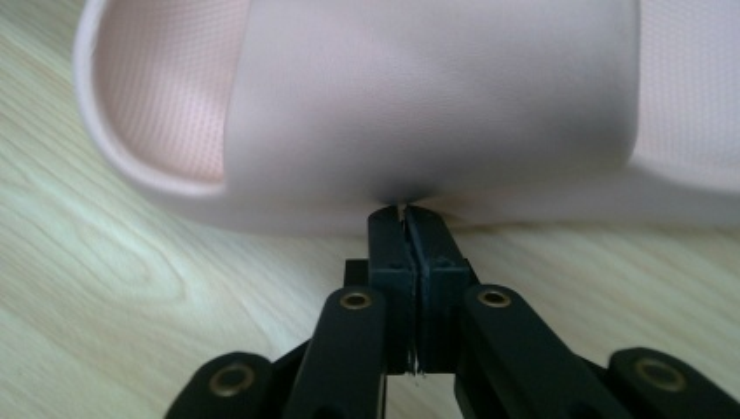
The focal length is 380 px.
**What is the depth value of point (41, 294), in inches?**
Roughly 5.2 inches

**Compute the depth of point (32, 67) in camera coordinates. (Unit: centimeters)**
Roughly 14.0 centimeters

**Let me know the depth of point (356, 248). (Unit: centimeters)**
Roughly 13.1 centimeters

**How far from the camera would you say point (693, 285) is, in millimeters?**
Roughly 136 millimeters

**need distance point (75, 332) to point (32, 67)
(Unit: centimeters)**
Roughly 9.9 centimeters

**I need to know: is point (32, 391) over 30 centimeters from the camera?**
No

